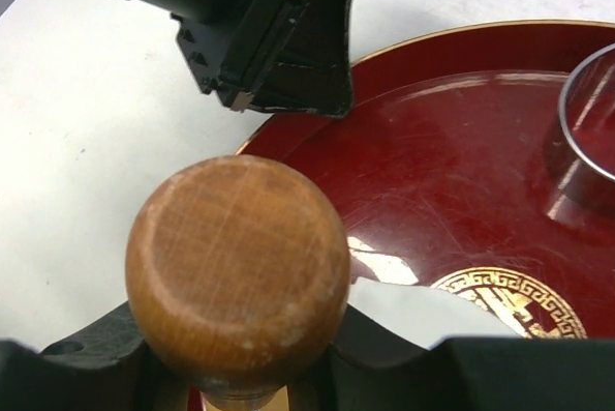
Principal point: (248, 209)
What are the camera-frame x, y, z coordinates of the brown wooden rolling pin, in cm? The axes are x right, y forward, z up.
(-0.2, 7.4, -0.9)

